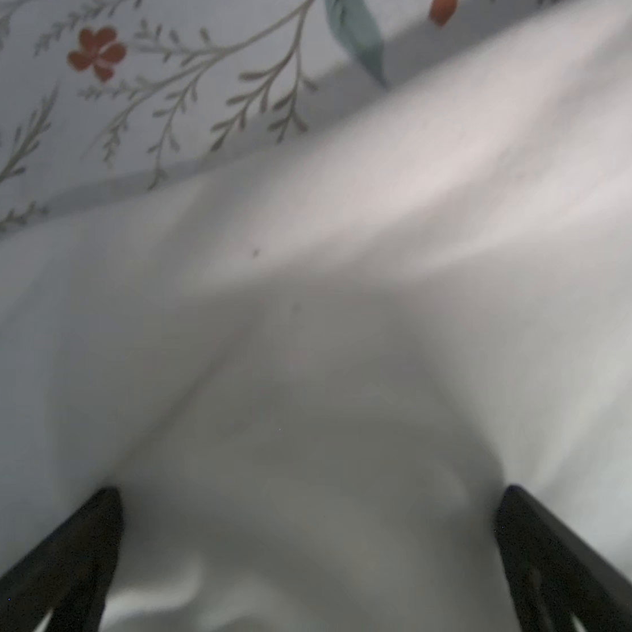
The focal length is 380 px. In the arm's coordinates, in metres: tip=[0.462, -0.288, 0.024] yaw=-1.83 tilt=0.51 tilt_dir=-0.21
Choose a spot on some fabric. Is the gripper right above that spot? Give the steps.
Fabric: pixel (528, 281)
Spot straight below the gripper: (304, 501)
Error right in the image: about 0.057 m
Error up in the image: about 0.053 m
Image right, in the arm's axes = (cos(yaw), sin(yaw)) = (cos(-1.83), sin(-1.83)) = (-0.256, -0.967)
Image up, in the arm's axes = (-sin(yaw), cos(yaw)) = (0.967, -0.256)
Move = error right * image right + error up * image up = 0.057 * (-0.256, -0.967) + 0.053 * (0.967, -0.256) = (0.037, -0.069) m
New position = tip + move = (0.462, -0.288) + (0.037, -0.069) = (0.499, -0.357) m
Length of the move = sqrt(0.037^2 + (-0.069)^2) = 0.078 m
Lined up (within 0.02 m)? 0.078 >= 0.02, so no
